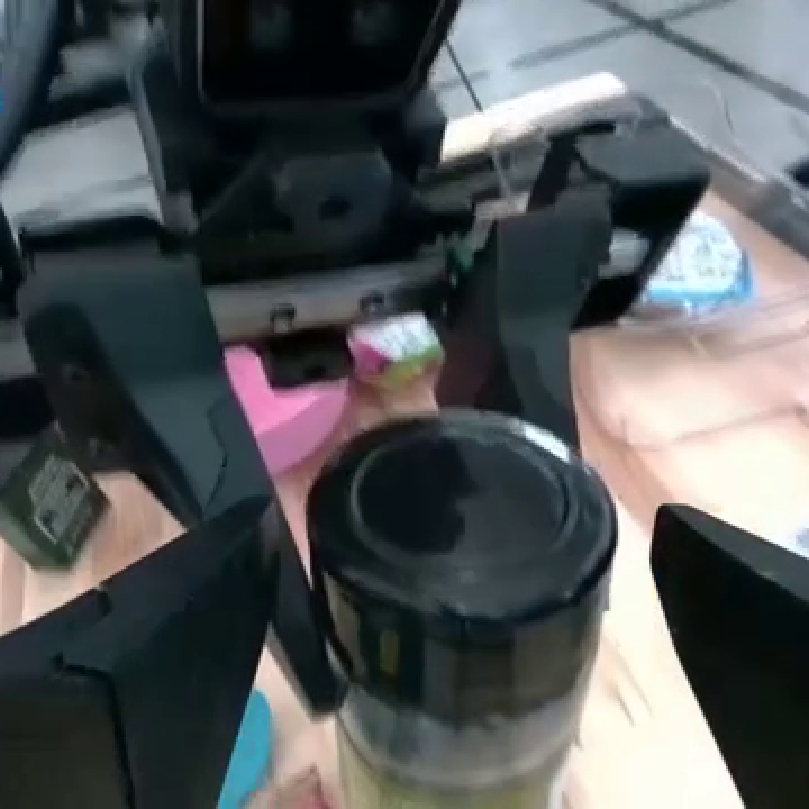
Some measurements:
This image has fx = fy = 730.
Measured at the fingertips, my distance to the black-lidded jar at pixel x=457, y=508 is 0.8 centimetres.
